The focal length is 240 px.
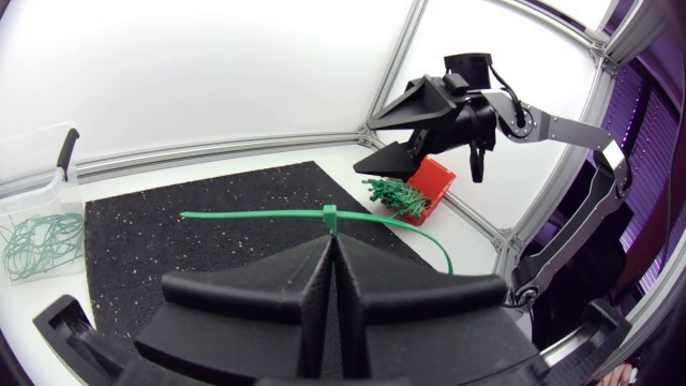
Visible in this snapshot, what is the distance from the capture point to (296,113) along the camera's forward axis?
2.383 feet

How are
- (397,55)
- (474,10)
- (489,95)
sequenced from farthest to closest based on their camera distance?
(397,55), (474,10), (489,95)

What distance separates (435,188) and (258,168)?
517 millimetres

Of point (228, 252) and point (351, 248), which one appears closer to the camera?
point (351, 248)

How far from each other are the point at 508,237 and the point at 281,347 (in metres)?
0.860

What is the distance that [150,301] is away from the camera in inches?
8.93

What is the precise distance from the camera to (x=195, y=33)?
38.9 centimetres

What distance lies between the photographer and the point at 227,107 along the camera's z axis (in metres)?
0.558

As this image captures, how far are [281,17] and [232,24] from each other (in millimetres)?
128

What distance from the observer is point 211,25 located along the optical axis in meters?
0.401

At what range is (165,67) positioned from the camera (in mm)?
386

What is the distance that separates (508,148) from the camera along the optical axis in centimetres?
64.1

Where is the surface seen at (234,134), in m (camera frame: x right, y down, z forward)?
(-0.269, -0.110, 0.620)

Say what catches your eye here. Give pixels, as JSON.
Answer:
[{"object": "tie", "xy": [268, 213]}]

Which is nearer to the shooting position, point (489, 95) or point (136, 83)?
point (489, 95)

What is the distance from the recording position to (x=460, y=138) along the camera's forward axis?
277mm

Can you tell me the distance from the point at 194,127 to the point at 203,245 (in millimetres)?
317

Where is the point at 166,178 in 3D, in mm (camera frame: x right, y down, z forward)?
(-368, 8, 449)
